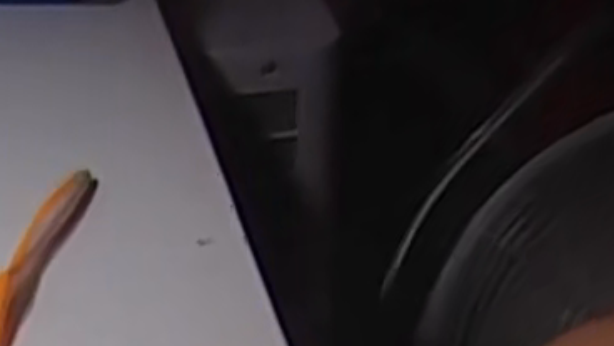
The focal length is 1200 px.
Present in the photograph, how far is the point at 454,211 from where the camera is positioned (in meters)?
1.067

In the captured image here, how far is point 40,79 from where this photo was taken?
0.781 m

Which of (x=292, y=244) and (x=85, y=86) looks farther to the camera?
(x=292, y=244)

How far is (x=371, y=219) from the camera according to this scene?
1.017 metres

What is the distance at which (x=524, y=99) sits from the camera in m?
1.058

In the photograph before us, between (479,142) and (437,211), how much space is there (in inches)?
2.73

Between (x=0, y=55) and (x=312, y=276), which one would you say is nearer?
(x=0, y=55)

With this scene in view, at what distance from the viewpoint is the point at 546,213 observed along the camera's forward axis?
1.025 metres

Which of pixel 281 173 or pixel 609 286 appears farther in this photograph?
pixel 609 286

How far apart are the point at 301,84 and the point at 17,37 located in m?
0.220

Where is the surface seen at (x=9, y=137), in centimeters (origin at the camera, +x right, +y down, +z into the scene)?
(-20.3, -2.4, 81.2)

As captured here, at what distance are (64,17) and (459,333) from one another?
47.0cm

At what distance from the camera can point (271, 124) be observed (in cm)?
88.5

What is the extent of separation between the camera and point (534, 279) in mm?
1034

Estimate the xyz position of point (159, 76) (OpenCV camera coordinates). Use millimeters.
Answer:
(-101, -66, 819)

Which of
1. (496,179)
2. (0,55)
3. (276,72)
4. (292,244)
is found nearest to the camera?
(0,55)

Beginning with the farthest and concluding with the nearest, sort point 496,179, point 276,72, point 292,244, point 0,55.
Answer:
1. point 496,179
2. point 292,244
3. point 276,72
4. point 0,55

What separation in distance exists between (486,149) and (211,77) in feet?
1.051

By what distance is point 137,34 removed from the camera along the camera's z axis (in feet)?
2.561

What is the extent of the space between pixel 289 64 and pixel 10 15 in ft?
0.703

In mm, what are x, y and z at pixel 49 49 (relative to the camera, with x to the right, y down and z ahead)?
(-164, -78, 759)

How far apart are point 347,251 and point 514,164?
0.577 feet

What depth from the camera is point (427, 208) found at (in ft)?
3.473
